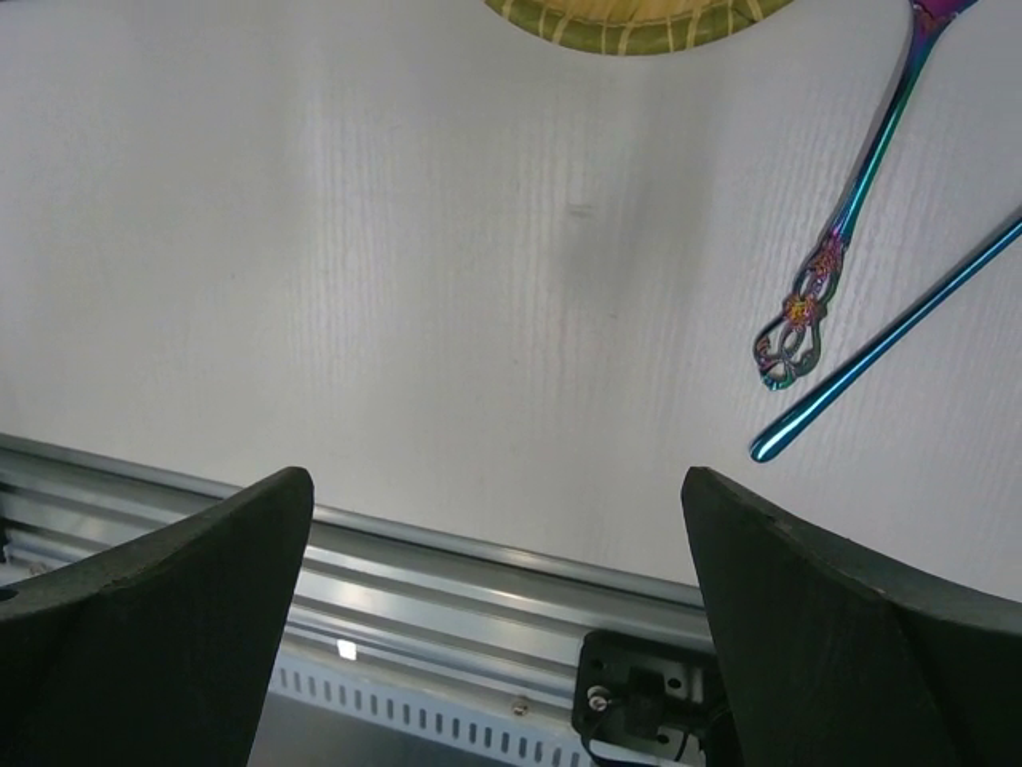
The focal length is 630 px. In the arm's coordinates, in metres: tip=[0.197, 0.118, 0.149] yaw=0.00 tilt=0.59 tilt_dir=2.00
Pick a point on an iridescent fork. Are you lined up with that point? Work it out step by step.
Iridescent fork: at (789, 344)
Spot straight below the gripper: (584, 333)
Offset right in the image ≈ 0.085 m
Offset up in the image ≈ 0.002 m
Image right, in the arm's axes = (cos(yaw), sin(yaw)) = (cos(0.00), sin(0.00)) = (1.000, 0.000)
Image up, in the arm's axes = (-sin(yaw), cos(yaw)) = (0.000, 1.000)
Move = offset right × image right + offset up × image up = 0.085 × (1.000, 0.000) + 0.002 × (0.000, 1.000) = (0.085, 0.002) m
Target = tip + move = (0.197, 0.118) + (0.085, 0.002) = (0.282, 0.120) m
Length of the move = √(0.085² + 0.002²) = 0.085 m
Lined up (within 0.02 m)? 0.085 ≥ 0.02, so no
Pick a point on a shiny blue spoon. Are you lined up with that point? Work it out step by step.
Shiny blue spoon: at (778, 435)
Spot straight below the gripper: (584, 333)
Offset right in the image ≈ 0.087 m
Offset up in the image ≈ -0.039 m
Image right, in the arm's axes = (cos(yaw), sin(yaw)) = (cos(0.00), sin(0.00)) = (1.000, 0.000)
Image up, in the arm's axes = (-sin(yaw), cos(yaw)) = (0.000, 1.000)
Move = offset right × image right + offset up × image up = 0.087 × (1.000, 0.000) + (-0.039) × (0.000, 1.000) = (0.087, -0.039) m
Target = tip + move = (0.197, 0.118) + (0.087, -0.039) = (0.284, 0.079) m
Length of the move = √(0.087² + (-0.039)²) = 0.095 m
Lined up (within 0.02 m)? 0.095 ≥ 0.02, so no
